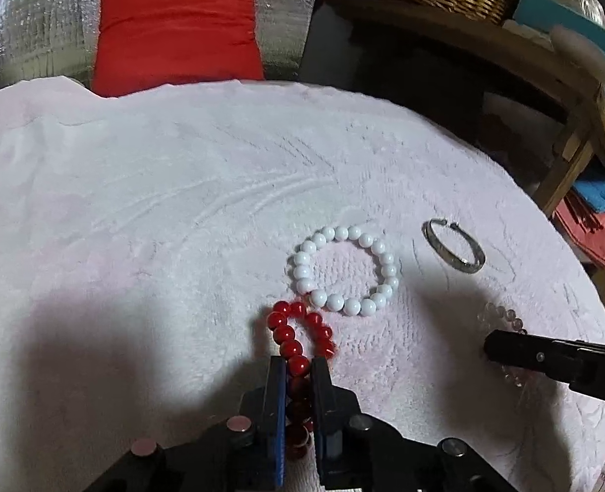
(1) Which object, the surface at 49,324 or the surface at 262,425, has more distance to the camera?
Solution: surface at 49,324
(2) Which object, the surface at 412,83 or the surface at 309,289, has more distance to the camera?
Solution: surface at 412,83
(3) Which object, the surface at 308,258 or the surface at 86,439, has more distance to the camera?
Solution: surface at 308,258
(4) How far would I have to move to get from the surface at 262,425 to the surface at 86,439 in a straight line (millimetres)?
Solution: 91
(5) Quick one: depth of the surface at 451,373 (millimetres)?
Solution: 148
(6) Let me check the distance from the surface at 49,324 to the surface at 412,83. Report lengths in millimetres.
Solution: 1055
